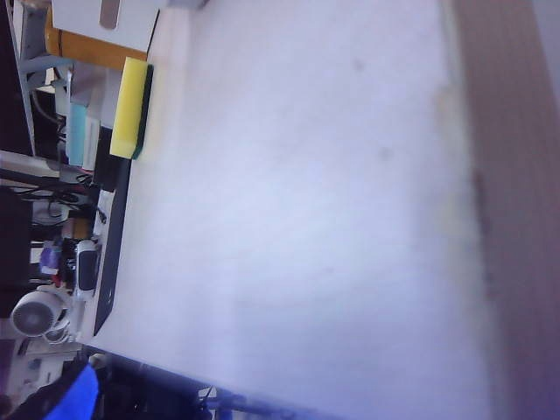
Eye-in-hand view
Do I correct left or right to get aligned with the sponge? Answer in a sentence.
Pretty sure it's left.
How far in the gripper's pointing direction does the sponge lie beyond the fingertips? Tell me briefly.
14.5 inches more.
